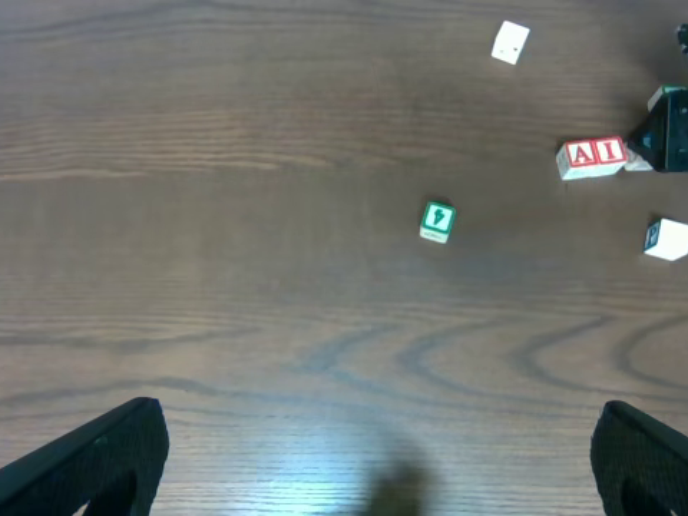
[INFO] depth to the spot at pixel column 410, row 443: 44.3 centimetres
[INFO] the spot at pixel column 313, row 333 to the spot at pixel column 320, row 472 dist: 13.3 centimetres
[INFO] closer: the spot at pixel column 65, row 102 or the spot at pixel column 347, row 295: The spot at pixel column 347, row 295
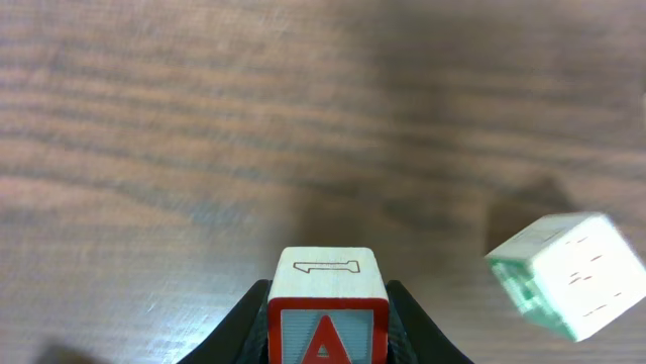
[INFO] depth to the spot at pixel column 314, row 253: 10.2 centimetres
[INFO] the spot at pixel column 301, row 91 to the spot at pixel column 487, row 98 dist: 8.4 centimetres
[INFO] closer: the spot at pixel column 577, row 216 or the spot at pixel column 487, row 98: The spot at pixel column 577, row 216
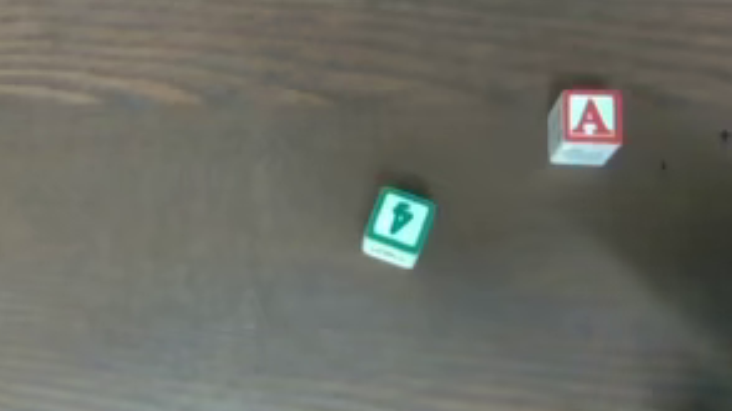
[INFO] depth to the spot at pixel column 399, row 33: 48.8 centimetres
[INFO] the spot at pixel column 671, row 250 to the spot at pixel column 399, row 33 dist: 19.1 centimetres
